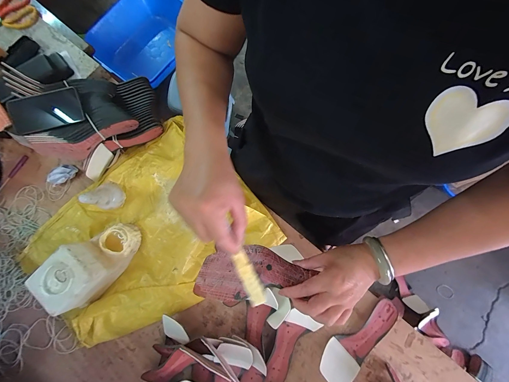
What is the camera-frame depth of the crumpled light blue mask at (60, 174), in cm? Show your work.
Edges: (46, 182), (76, 167)
Physical size parallel to the image plane ≈ 9.2 cm
Size in the image = √((76 − 46)² + (182 − 167)²) = 34 px
Focal length ≈ 240 px
Depth = focal length × physical size / size in the image = 240 × 9.2 / 34 = 64.9 cm
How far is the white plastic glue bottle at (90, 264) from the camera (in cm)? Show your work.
Edges: (46, 312), (133, 225)
Physical size parallel to the image plane ≈ 28.8 cm
Size in the image = √((133 − 46)² + (312 − 225)²) = 123 px
Depth = focal length × physical size / size in the image = 240 × 28.8 / 123 = 56.2 cm
